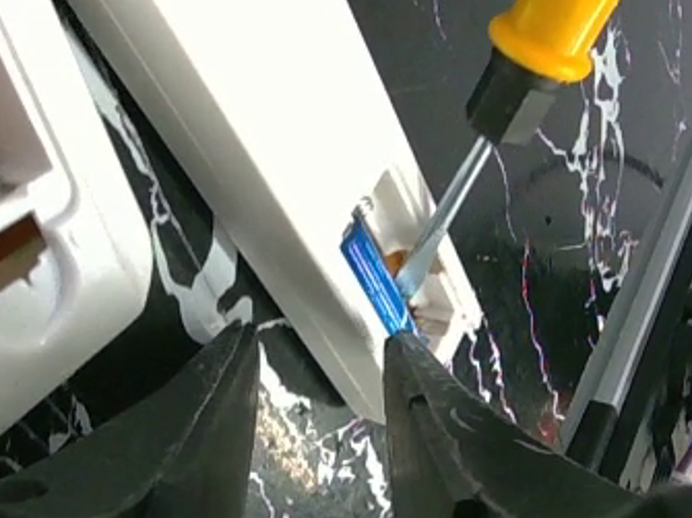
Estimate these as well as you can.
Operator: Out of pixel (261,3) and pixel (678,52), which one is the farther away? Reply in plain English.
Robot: pixel (678,52)
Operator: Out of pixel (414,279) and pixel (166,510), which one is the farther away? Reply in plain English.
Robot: pixel (414,279)
